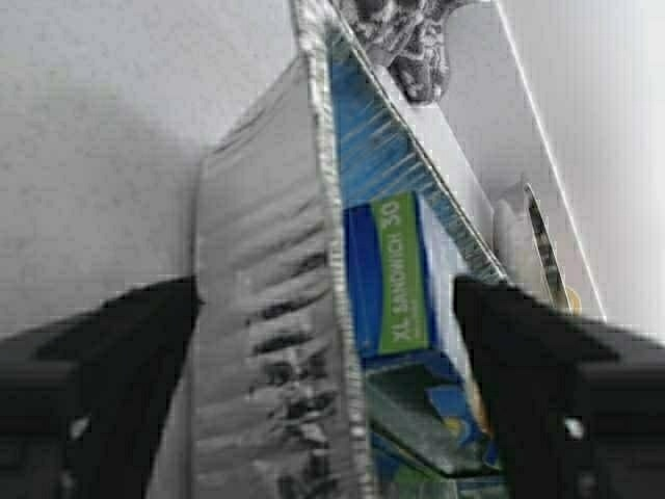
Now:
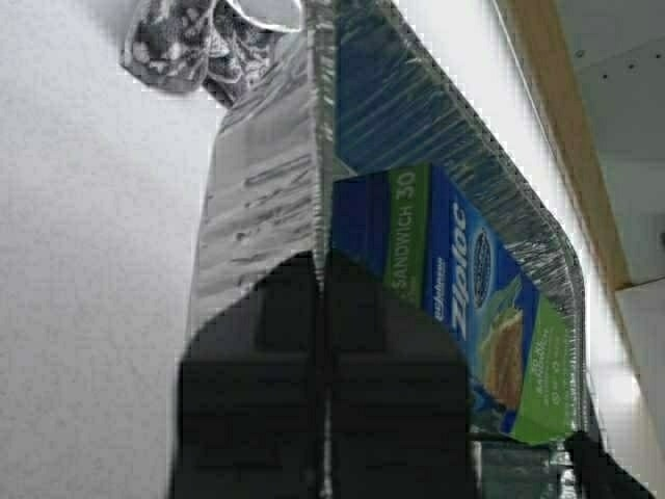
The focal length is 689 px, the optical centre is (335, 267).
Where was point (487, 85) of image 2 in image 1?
out of view
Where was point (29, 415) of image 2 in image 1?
out of view
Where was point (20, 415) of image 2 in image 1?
out of view
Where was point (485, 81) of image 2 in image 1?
out of view
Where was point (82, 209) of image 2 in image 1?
hidden
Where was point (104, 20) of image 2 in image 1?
out of view
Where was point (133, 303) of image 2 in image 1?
hidden
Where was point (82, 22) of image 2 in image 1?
out of view
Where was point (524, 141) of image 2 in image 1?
out of view
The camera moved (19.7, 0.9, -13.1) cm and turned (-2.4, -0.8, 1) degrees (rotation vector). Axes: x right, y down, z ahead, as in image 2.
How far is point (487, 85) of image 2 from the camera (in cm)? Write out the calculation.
In image 1: out of view, so can't triangulate
Depth by eye ≈ 88.3 cm
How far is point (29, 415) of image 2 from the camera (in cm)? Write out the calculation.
In image 1: out of view, so can't triangulate
Depth by eye ≈ 38.2 cm
